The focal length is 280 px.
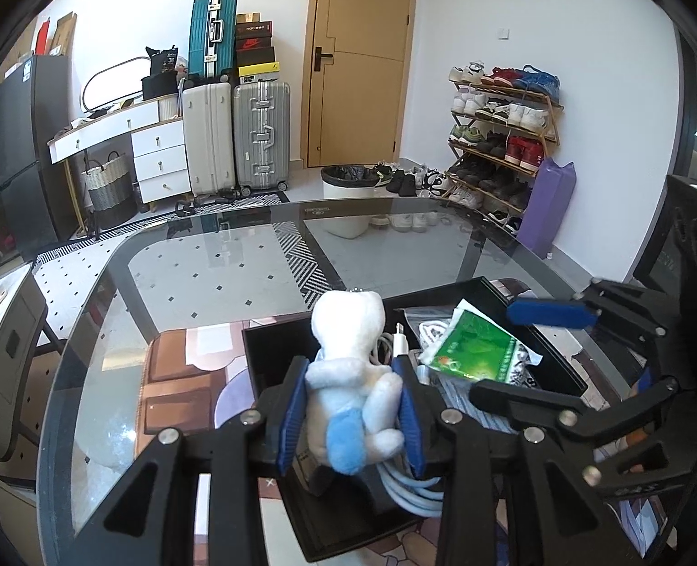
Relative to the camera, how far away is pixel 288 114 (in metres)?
1.458

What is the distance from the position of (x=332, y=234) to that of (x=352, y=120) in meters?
2.132

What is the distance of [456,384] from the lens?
12.5 cm

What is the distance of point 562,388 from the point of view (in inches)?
5.20

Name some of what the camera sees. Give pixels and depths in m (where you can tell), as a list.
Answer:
- white plush toy (349,353)
- glass table (216,284)
- packet (475,353): 0.135 m
- black tray (306,322)
- light blue cable (419,501)

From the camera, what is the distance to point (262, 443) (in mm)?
69

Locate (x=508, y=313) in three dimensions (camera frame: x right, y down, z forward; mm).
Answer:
(104, 19, 161)

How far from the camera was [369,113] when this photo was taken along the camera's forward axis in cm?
211.7

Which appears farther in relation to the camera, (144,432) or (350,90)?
(350,90)

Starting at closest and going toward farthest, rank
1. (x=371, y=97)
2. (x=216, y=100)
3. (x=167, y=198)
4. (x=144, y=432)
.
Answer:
(x=144, y=432), (x=216, y=100), (x=167, y=198), (x=371, y=97)

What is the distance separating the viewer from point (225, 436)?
6.7 cm

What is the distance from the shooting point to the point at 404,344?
14.3cm

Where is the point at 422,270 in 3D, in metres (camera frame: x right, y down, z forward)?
(0.097, -0.017, 0.360)

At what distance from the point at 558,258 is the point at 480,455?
5.477ft

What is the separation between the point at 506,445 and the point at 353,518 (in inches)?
4.36

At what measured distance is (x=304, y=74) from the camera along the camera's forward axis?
170.5cm

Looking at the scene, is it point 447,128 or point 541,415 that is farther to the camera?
point 447,128

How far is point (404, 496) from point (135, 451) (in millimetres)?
187
